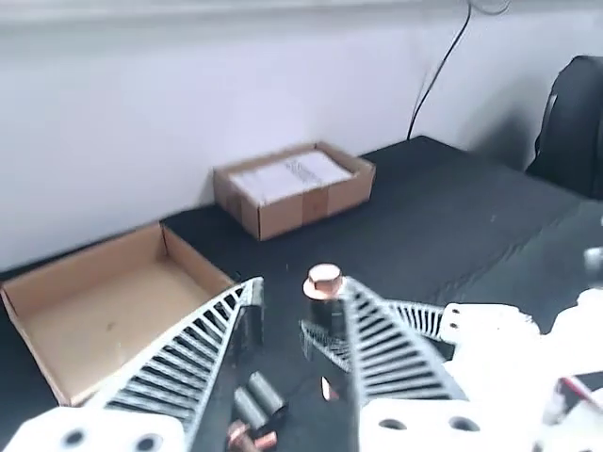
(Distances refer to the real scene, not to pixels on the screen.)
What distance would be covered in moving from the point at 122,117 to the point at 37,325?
0.22 metres

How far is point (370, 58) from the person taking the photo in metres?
0.67

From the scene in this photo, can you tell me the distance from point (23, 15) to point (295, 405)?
1.304 ft

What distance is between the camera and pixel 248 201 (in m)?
0.53

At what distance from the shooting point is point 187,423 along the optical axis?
0.257 ft

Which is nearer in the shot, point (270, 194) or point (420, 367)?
point (420, 367)

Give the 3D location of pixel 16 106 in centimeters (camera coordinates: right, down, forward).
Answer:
(-25.0, -10.4, 38.9)

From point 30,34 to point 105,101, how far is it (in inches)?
3.43

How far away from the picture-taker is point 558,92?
0.88m

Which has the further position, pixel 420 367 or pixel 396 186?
pixel 396 186

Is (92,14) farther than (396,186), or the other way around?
(396,186)

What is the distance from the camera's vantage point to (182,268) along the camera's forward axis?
0.47 meters

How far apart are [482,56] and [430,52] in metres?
0.16

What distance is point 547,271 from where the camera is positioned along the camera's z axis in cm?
55.2

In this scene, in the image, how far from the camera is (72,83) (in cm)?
41.1

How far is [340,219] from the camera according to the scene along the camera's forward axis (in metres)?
0.61

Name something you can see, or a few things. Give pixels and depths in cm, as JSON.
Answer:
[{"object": "open box", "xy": [103, 325], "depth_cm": 39.5}]

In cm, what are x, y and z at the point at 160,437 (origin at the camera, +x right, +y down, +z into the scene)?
(-2.1, 3.5, 7.0)
